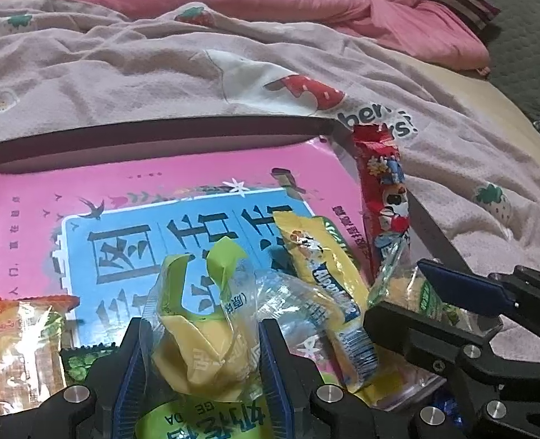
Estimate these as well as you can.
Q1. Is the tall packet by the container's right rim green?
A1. No, it's mainly red.

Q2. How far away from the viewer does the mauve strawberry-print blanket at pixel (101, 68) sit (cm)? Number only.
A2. 30.9

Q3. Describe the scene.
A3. A dark-rimmed container with a pink and blue printed base holds several small packets, some in clear plastic. It rests on a pale blanket printed with strawberries, with pink fabric behind it. Black gripper fingers reach in from the bottom and right.

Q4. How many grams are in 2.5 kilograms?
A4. There are 2,500 grams in 2.5 kilograms.

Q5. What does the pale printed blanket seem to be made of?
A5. Soft woven fabric

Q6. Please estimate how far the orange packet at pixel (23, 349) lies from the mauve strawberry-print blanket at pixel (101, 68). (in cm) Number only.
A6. 30.7

